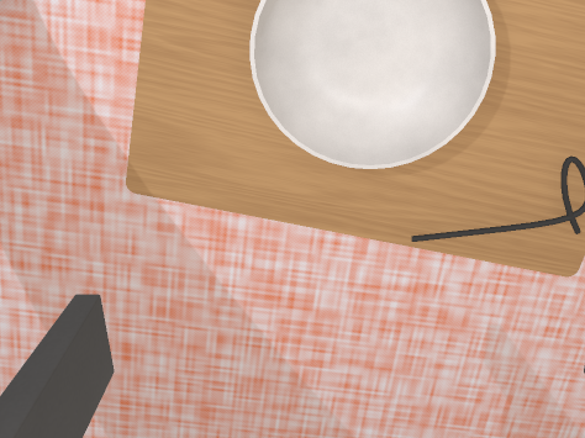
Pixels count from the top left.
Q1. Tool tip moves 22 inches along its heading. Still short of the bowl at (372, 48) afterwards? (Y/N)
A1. N.

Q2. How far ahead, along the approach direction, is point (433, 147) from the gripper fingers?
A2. 11 inches.

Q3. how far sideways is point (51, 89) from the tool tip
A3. Left by 8 inches.

